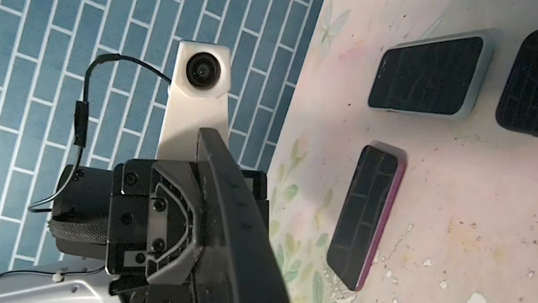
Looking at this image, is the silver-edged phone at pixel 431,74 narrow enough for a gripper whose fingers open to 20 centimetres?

yes

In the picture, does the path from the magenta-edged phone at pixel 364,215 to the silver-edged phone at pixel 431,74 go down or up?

up

